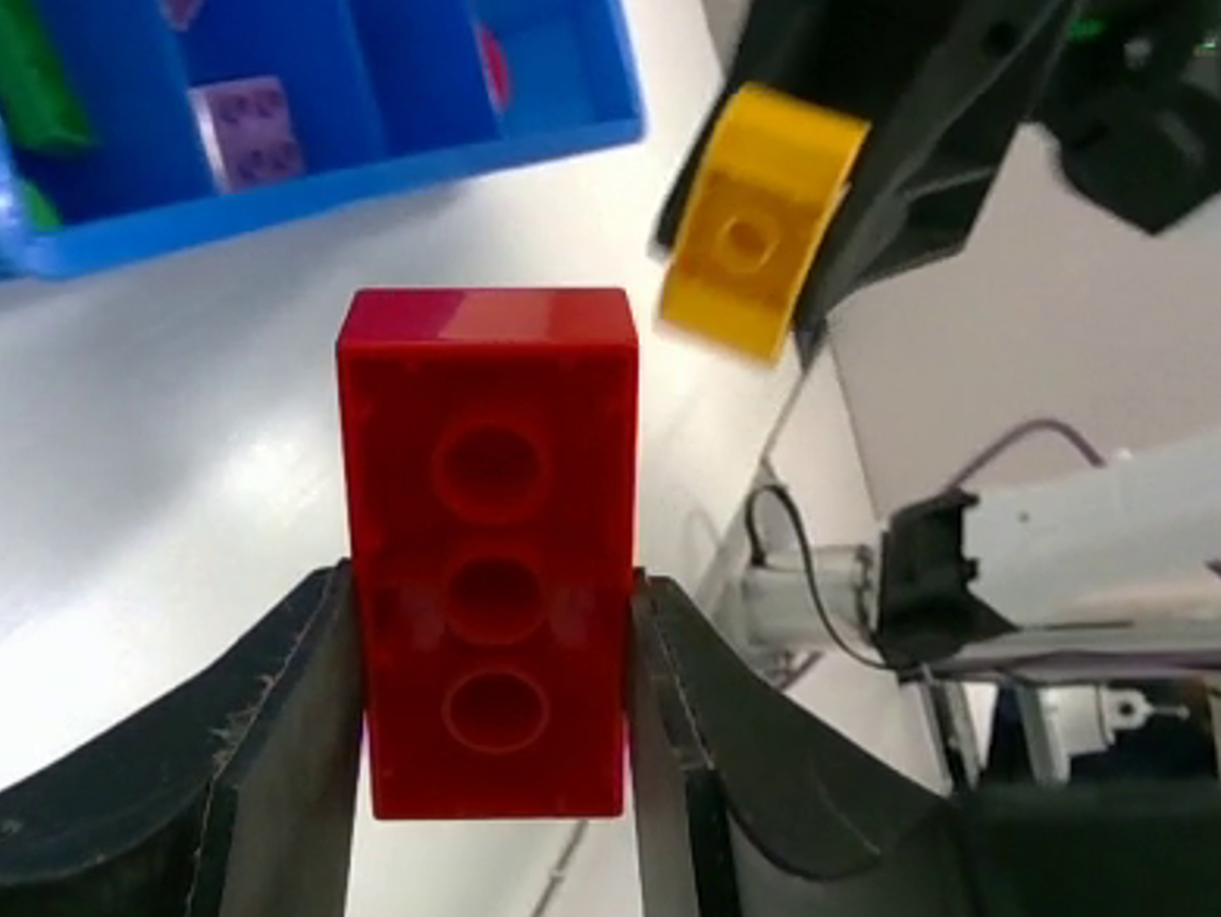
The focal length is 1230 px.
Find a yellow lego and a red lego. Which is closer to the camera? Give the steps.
Yellow lego: pixel (777, 161), depth ~ 29.1 cm
Red lego: pixel (486, 395), depth ~ 13.0 cm
Compare the depths: 13.0 < 29.1
Closer to the camera: red lego
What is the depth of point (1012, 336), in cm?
94.7
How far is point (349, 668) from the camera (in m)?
0.132
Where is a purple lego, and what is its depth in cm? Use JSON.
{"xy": [248, 129], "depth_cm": 37.4}
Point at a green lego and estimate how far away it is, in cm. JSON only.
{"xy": [42, 107], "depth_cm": 31.9}
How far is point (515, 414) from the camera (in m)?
0.131
